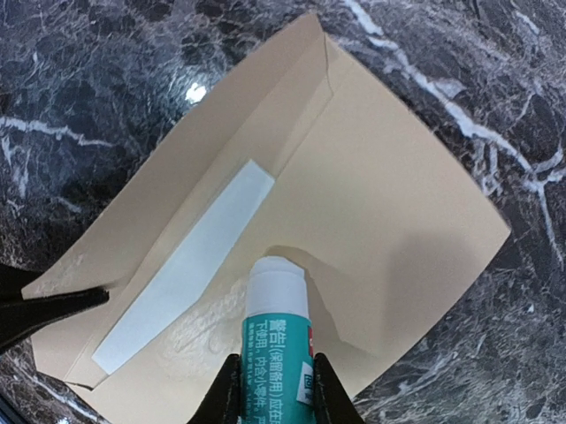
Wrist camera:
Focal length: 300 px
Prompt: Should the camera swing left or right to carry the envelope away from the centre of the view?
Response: Left

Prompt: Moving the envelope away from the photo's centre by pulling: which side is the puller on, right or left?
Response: Right

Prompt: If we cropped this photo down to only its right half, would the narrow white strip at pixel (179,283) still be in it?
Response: No

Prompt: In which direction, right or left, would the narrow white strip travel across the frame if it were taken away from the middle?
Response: Left

